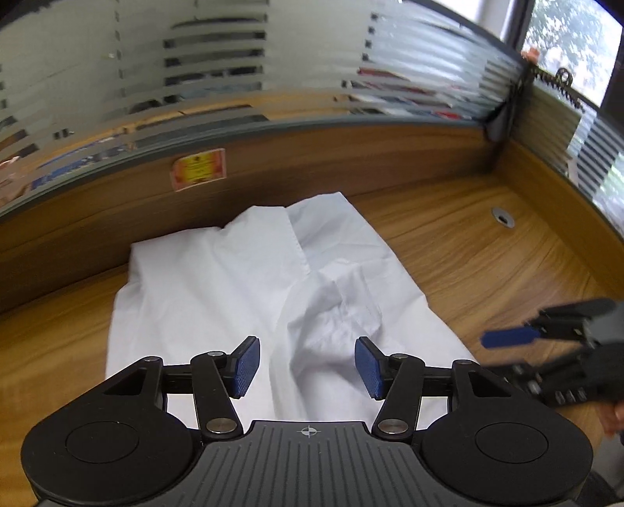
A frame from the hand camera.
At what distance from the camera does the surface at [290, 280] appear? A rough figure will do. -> Estimated at 27 cm.
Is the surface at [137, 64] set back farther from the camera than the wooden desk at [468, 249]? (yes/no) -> no
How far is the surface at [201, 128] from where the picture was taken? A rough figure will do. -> 25 cm.
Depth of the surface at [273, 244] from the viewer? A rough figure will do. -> It's 28 cm away.
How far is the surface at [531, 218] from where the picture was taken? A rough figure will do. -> 49 cm.
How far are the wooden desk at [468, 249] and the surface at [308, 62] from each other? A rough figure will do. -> Just about 33 cm.
